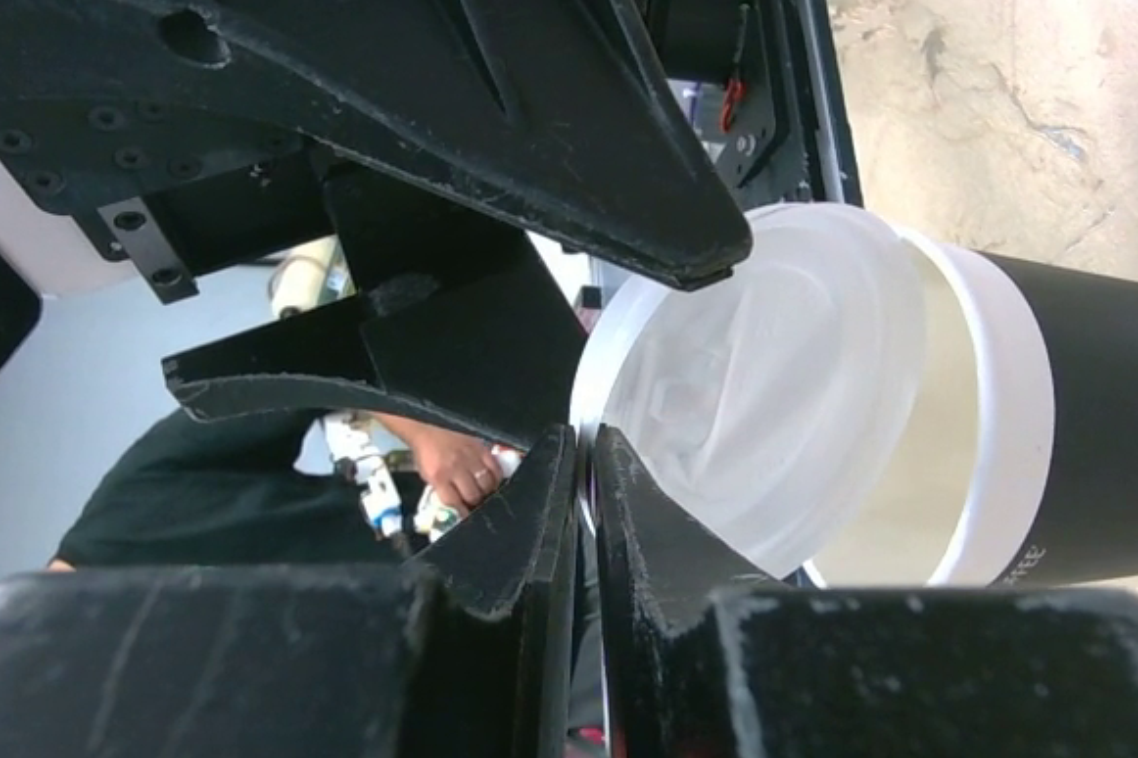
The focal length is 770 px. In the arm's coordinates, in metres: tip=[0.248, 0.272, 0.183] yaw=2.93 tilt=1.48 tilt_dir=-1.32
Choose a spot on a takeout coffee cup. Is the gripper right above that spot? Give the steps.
Takeout coffee cup: pixel (1107, 435)
Where the gripper would land: (896, 447)
Offset right in the image ≈ 0.023 m
Offset up in the image ≈ 0.001 m
Image right, in the arm's axes = (cos(yaw), sin(yaw)) = (cos(2.93), sin(2.93)) = (-0.978, 0.210)
Image up, in the arm's axes = (-sin(yaw), cos(yaw)) = (-0.210, -0.978)
Move = offset right · image right + offset up · image up = 0.023 · (-0.978, 0.210) + 0.001 · (-0.210, -0.978) = (-0.023, 0.004) m
Goal = tip + move = (0.248, 0.272) + (-0.023, 0.004) = (0.225, 0.276) m
Distance to move = √((-0.023)² + 0.004²) = 0.023 m
Lined up (within 0.02 m)? 0.023 ≥ 0.02, so no
